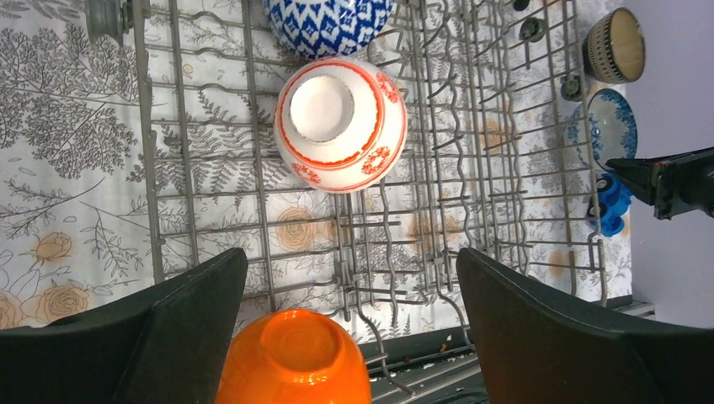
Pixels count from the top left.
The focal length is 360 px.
As for the orange bowl near (295, 366) and the red-and-white bowl near (341, 122), the farther away is the red-and-white bowl.
The point at (415, 208) has a depth from the camera of 40 cm.
The Euclidean distance from the red-and-white bowl near (341, 122) to the orange bowl near (295, 366) measures 16 cm.
The camera is separated from the point at (674, 204) by 44 cm.
Of the point at (39, 115) and the point at (450, 167), the one in front from the camera's view is the point at (39, 115).
Going straight from the point at (415, 208) to the point at (450, 167) covers 7 cm.
